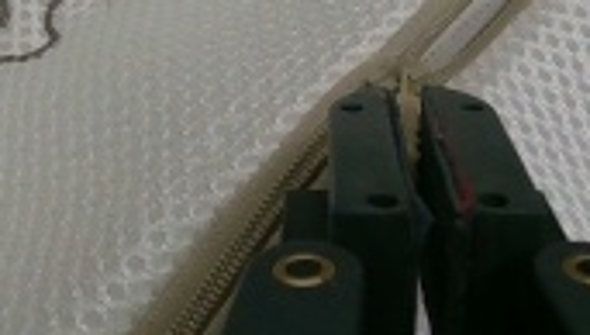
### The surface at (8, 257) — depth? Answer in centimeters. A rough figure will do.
Approximately 13 centimeters.

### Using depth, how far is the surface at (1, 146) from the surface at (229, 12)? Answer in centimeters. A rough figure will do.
Approximately 5 centimeters.

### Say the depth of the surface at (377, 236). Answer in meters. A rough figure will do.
Approximately 0.08 meters.

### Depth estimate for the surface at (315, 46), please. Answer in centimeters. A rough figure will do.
Approximately 13 centimeters.

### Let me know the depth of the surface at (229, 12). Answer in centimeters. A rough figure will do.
Approximately 16 centimeters.

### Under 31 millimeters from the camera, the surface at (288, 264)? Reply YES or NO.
NO.

